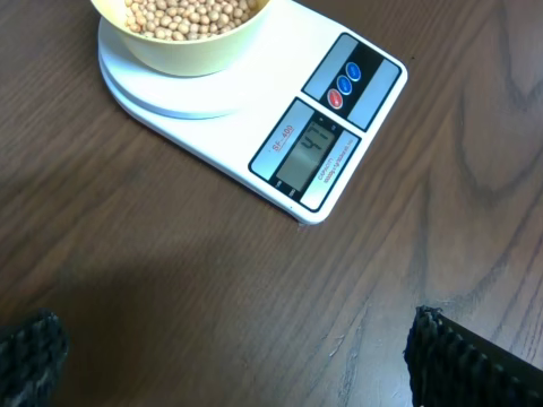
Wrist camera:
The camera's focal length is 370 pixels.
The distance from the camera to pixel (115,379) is 208mm.
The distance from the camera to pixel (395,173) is 274mm.
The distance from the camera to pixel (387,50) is 315mm.
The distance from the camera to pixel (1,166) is 246mm.
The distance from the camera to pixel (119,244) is 235mm.
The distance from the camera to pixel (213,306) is 228mm.
